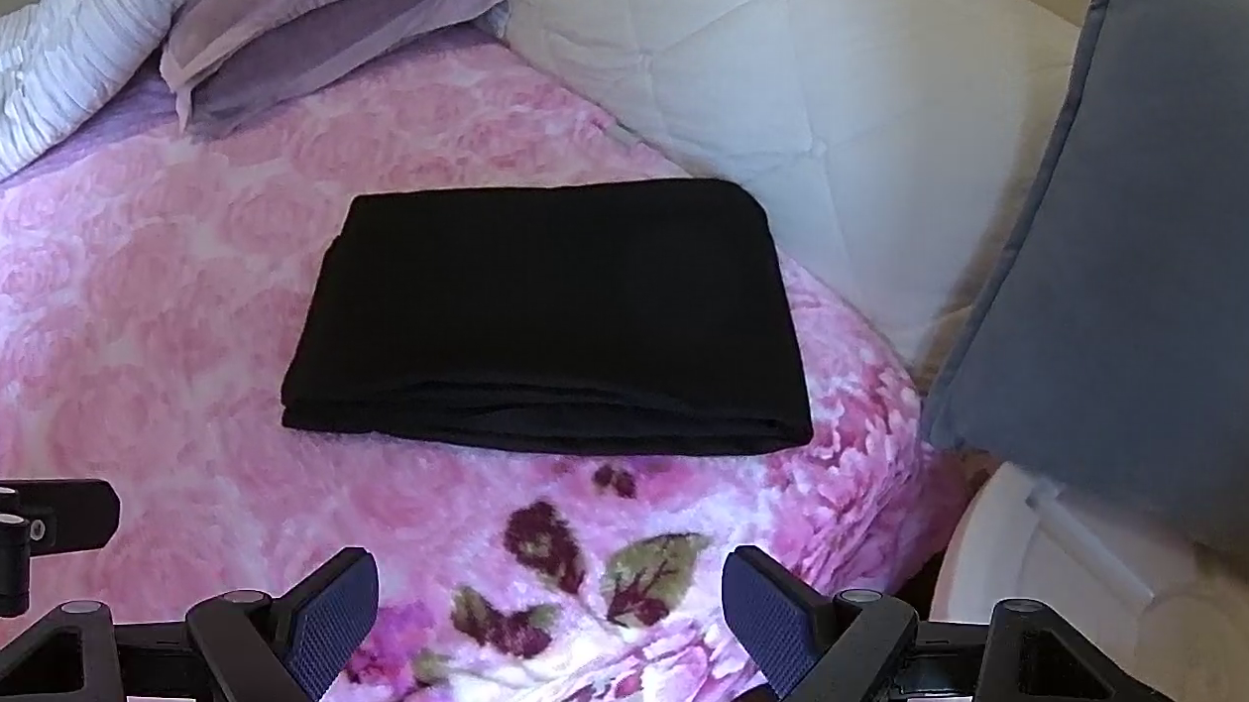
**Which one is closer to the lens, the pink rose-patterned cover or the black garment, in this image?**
the black garment

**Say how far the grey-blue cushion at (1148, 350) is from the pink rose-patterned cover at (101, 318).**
78.7 centimetres

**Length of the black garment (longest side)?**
34.5 centimetres

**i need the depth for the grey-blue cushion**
33.9 centimetres

